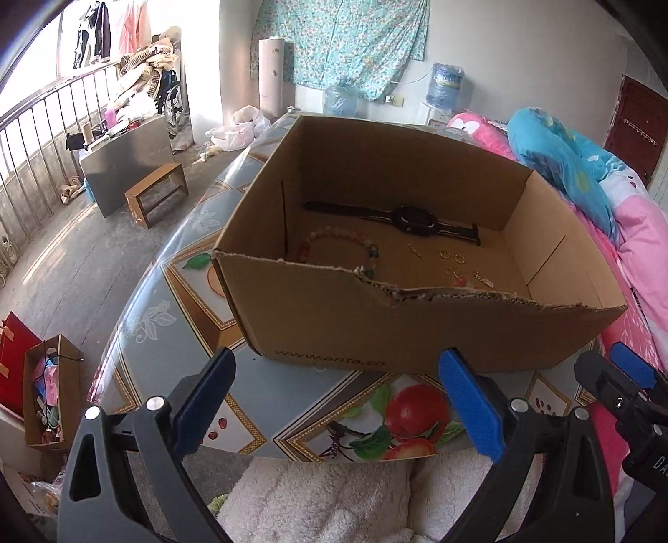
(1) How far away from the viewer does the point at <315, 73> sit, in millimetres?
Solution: Close to 1574mm.
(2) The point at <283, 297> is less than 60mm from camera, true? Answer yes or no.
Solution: No
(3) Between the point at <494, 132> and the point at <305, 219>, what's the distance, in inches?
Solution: It comes to 30.0in.
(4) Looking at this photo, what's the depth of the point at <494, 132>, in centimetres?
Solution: I'd estimate 60.9cm.
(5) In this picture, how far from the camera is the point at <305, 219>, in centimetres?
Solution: It's roughly 28.6cm from the lens.
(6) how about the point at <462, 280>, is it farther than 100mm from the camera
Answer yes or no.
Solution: Yes
